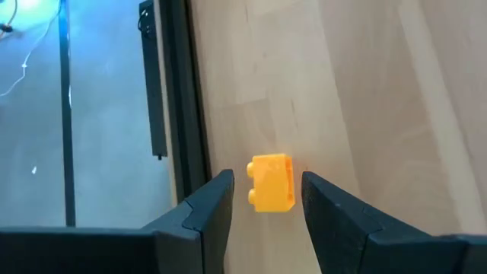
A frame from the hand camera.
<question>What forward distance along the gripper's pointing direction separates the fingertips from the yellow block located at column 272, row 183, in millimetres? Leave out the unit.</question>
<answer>26</answer>
